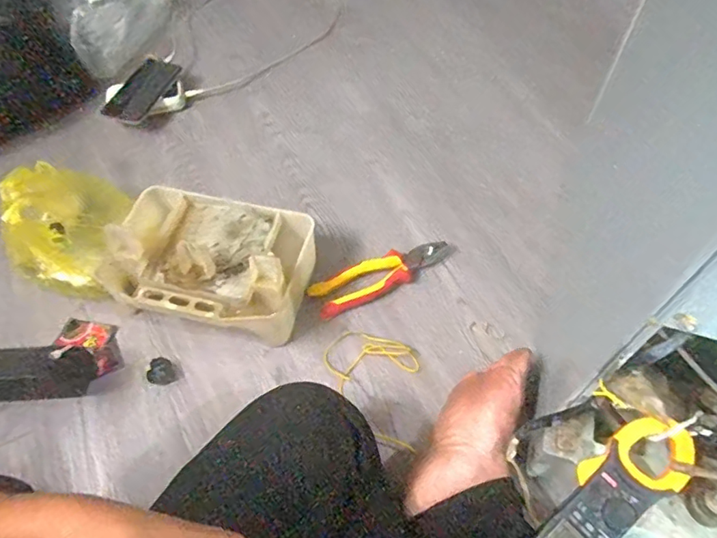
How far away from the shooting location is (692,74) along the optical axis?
0.652 metres

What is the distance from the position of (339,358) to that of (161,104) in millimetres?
577

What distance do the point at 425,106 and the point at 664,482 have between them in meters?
0.661

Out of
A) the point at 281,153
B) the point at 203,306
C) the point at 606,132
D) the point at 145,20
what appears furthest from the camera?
the point at 145,20

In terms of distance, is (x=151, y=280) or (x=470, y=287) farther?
(x=470, y=287)

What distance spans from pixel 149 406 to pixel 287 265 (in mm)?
238

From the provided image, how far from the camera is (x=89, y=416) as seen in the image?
622mm

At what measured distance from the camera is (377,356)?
654mm

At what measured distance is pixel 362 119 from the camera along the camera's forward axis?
34.74 inches

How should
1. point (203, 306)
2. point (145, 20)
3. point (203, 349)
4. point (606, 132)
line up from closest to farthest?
point (203, 306) < point (203, 349) < point (606, 132) < point (145, 20)

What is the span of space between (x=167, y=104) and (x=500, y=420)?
2.494 ft

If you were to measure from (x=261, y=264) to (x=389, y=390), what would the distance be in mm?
218

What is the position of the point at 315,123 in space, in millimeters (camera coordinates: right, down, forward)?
(-73, -249, 898)

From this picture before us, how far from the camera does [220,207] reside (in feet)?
2.392

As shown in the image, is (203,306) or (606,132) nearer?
(203,306)

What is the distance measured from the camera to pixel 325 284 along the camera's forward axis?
709 mm

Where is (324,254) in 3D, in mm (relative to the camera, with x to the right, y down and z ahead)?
(-50, -22, 781)

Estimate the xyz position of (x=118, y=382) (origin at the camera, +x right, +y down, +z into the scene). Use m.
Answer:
(-0.297, 0.141, 0.651)

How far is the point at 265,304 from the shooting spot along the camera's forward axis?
2.095ft

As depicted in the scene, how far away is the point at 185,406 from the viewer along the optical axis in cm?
64.4

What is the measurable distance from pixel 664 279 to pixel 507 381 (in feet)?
0.871

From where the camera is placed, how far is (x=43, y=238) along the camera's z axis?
746 millimetres

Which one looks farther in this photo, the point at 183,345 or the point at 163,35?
the point at 163,35
